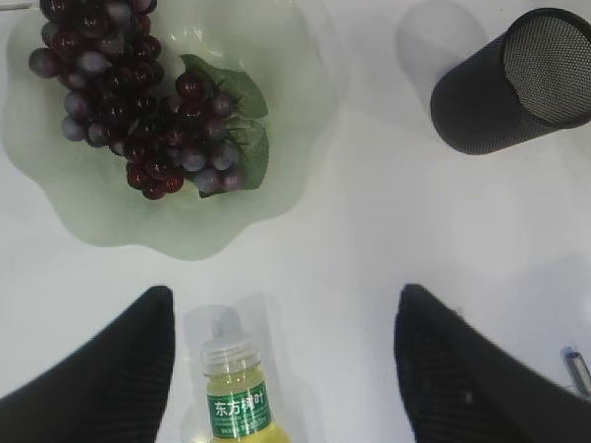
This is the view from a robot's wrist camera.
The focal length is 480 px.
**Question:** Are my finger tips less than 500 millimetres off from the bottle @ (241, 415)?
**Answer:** yes

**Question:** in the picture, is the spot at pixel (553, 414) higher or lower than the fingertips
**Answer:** The spot at pixel (553, 414) is lower in the picture.

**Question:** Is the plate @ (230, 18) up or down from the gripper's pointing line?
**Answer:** It's up.

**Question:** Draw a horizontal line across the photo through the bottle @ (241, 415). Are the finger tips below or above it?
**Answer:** In the photo, the finger tips are above the bottle @ (241, 415).

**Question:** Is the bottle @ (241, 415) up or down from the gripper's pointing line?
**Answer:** It's down.

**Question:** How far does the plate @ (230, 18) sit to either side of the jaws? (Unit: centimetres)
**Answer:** 4.0 centimetres left, more or less.

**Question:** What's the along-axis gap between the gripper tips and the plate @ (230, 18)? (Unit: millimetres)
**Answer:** Still 290 millimetres.

